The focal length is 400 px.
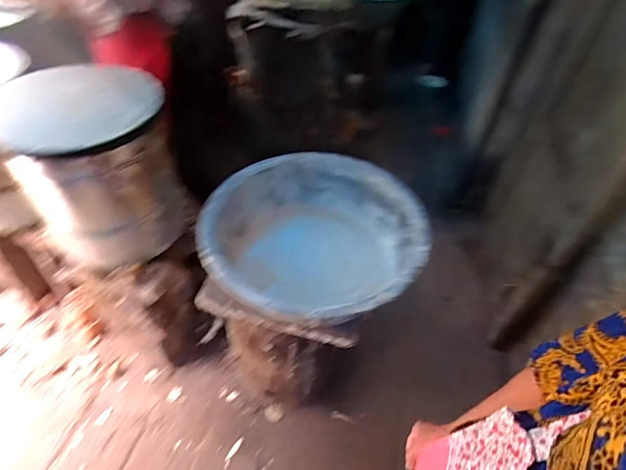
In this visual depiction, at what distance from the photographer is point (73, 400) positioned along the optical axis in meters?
1.350

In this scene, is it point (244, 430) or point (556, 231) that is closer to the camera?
point (244, 430)

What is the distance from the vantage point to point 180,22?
1.345m

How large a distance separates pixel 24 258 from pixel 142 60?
2.513 feet

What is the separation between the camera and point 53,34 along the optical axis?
53.85 inches

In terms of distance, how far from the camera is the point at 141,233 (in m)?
1.106

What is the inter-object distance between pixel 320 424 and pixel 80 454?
758mm

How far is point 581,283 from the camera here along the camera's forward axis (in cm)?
119.8

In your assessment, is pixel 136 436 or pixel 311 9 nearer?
pixel 136 436

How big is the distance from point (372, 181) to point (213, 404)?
0.881 m

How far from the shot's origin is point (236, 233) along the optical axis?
3.597 ft

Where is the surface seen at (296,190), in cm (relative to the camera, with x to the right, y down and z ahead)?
(-4.8, -12.6, 113.0)

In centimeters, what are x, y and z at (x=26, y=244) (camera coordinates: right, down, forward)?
(-91.6, 3.0, 127.6)

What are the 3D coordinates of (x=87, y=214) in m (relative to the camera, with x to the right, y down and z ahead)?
(-0.574, -0.051, 1.017)

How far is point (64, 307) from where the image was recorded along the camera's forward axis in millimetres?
1496

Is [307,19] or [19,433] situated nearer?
[19,433]

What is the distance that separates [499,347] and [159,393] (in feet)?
4.186

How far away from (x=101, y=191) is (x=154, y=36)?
52.7 centimetres

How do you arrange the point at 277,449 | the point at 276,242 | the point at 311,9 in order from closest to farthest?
1. the point at 276,242
2. the point at 277,449
3. the point at 311,9

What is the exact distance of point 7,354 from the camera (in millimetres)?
1461

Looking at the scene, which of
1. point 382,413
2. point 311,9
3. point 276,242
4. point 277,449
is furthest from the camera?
point 311,9

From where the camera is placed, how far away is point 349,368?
4.607 feet

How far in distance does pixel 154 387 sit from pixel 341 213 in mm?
911
